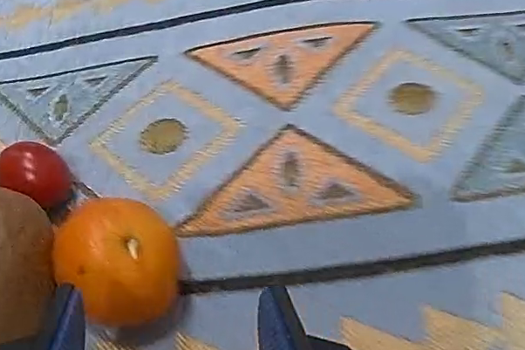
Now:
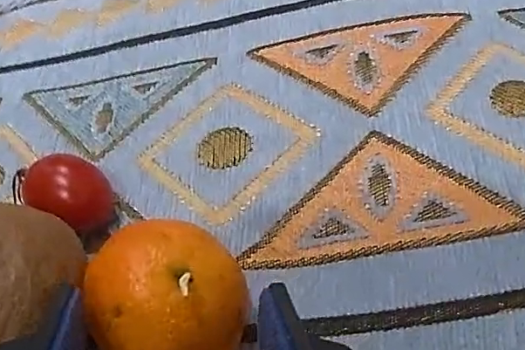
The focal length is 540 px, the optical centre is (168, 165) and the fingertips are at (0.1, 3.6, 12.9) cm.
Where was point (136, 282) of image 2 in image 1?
[94, 248]
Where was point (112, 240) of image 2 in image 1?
[73, 214]
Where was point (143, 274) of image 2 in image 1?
[99, 241]
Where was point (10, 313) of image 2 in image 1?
out of view
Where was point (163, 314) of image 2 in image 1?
[116, 274]
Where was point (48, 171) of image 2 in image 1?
[16, 156]
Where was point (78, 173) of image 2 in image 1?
[41, 157]
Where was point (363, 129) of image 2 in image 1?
[279, 122]
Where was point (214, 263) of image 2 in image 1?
[155, 232]
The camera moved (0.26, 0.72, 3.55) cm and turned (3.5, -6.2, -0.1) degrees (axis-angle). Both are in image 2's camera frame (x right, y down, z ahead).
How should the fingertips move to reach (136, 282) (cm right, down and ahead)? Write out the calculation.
Same point in image 1: (94, 248)
Lens distortion: small
With the camera's turn undone = (94, 248) rotated by (-3.5, 6.2, 0.1) degrees = (152, 281)
Disparity in x = 152 - 136 = 16 px
Pixels from centre = 152 - 168 = -16 px
Depth = (focal length * move right - pixels from centre * move ahead) / disparity = (540 * 0.26 - (-16) * 3.55) / 16 = (140.4 - (-56.8)) / 16 = 197.2 / 16 = 12.3 cm
Right of the camera = (x - centre x) * depth / focal length = (136 - 168) * 12.3 / 540 = -0.7 cm
Down from the camera = (y - centre y) * depth / focal length = (282 - 165) * 12.3 / 540 = 2.7 cm
From the fingertips = (right, down, depth) - fingertips = (-0.7, 2.7, 12.3) - (0.1, 3.6, 12.9) = (-0.8, -0.9, -0.6) cm
Between the fingers? maybe
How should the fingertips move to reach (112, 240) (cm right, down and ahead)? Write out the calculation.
Same point in image 1: (73, 214)
Lens distortion: too large to triangulate
Estimated depth: about 13.1 cm
Right of the camera = (x - centre x) * depth / focal length = (112 - 168) * 13.1 / 540 = -1.4 cm
Down from the camera = (y - centre y) * depth / focal length = (240 - 165) * 13.1 / 540 = 1.8 cm
From the fingertips = (right, down, depth) - fingertips = (-1.4, 1.8, 13.1) - (0.1, 3.6, 12.9) = (-1.5, -1.8, 0.2) cm
Between the fingers? maybe
